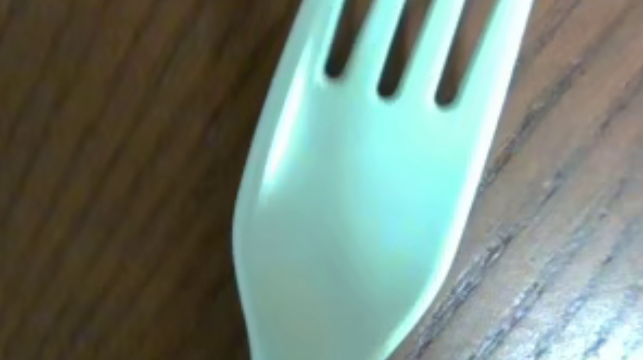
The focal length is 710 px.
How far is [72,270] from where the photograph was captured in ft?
0.289

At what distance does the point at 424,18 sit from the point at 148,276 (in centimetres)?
4.5

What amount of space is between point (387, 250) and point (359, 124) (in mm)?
15

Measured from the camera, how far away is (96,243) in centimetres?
8.7

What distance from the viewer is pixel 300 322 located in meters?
0.087

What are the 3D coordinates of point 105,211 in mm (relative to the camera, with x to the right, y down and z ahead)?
(-27, 4, 86)

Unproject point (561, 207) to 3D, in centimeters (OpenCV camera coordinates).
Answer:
(2.8, 0.3, 8.7)

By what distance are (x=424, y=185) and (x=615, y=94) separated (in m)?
0.023

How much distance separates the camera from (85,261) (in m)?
0.088

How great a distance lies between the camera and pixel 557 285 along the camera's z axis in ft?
0.290

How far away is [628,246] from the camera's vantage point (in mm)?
87

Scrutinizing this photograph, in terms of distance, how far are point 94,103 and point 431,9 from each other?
0.040 metres

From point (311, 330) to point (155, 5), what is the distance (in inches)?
1.71

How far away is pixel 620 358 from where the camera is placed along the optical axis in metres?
0.090

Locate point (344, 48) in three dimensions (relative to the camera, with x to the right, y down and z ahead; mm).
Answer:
(2, -15, 83)

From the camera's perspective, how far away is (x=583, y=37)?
83mm

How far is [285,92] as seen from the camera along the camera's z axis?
82 millimetres
